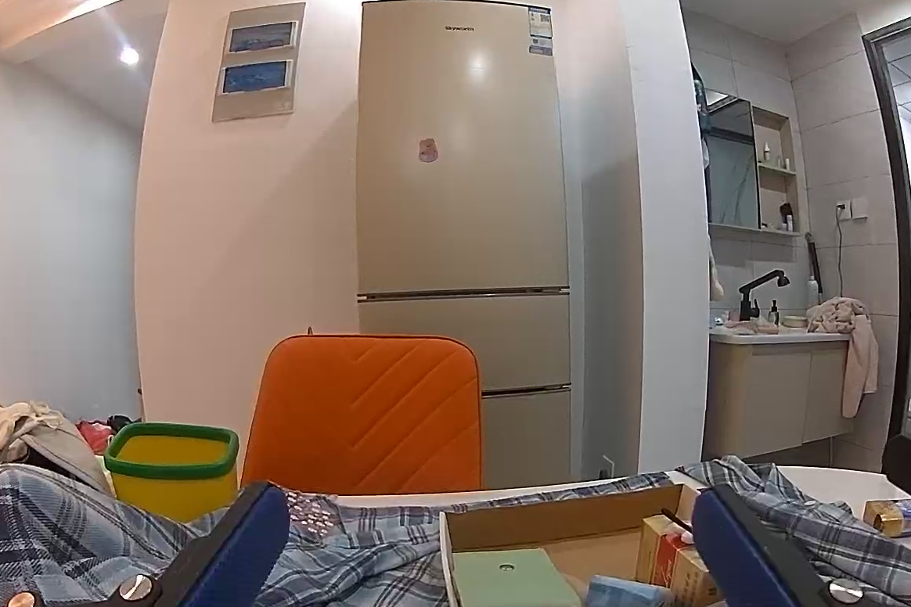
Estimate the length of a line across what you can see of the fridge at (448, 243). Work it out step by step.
Real size ≈ 51.4 cm
Edges: (358, 245), (566, 241)
Size in the image = sqrt((566 - 358)^2 + (245 - 241)^2) = 208 px
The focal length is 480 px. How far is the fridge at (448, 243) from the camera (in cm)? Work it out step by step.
Depth = focal length * real size / size in the image = 480 * 51.4 / 208 = 118.6 cm
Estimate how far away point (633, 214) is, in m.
1.35
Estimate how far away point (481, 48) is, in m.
1.09
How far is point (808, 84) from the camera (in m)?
1.72
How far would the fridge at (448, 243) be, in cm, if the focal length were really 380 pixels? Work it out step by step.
Depth = focal length * real size / size in the image = 380 * 51.4 / 208 = 93.9 cm
